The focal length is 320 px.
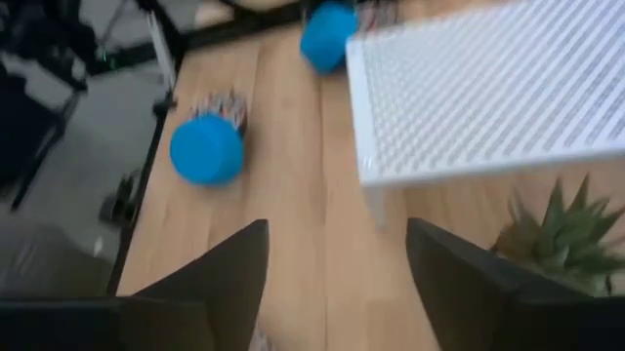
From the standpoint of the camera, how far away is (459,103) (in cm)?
32.6

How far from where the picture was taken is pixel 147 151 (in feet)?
2.063

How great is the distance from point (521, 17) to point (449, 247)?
39.9 centimetres

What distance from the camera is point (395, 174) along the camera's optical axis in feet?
1.004

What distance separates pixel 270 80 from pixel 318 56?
0.126 meters

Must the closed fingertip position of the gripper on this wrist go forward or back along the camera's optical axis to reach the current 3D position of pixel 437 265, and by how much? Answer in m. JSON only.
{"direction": "back", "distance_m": 0.025}

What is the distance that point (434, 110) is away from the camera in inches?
12.97

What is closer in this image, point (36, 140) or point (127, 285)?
point (127, 285)

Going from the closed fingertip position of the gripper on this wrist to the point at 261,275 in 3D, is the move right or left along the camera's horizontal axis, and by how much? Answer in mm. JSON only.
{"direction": "left", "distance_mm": 25}

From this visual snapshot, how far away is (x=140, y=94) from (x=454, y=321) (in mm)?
2584

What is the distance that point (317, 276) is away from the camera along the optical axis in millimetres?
416

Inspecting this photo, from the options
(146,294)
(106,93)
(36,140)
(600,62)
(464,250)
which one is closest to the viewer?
(146,294)

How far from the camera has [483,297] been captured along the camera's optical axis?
66 mm

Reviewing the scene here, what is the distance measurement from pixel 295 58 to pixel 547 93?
0.452 meters

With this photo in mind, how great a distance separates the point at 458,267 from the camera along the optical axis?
0.245ft

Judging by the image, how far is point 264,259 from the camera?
9.6 centimetres

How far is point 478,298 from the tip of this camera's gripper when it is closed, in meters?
0.049

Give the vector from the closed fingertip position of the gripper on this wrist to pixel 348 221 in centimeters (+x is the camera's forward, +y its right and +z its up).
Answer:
(33.2, 4.3, -4.3)

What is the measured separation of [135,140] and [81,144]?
47.4 centimetres

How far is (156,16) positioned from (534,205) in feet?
2.532

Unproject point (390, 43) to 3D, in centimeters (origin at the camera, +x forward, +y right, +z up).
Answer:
(39.3, 10.1, 16.8)

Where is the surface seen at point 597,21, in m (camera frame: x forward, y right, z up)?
(0.326, 0.299, 0.162)

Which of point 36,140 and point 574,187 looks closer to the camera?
point 574,187

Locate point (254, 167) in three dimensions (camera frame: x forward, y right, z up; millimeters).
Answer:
(534, -93, 18)

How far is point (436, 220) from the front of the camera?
1.342ft

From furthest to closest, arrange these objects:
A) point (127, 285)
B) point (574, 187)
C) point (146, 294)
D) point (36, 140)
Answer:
point (36, 140)
point (127, 285)
point (574, 187)
point (146, 294)

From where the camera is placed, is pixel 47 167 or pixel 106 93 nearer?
pixel 47 167
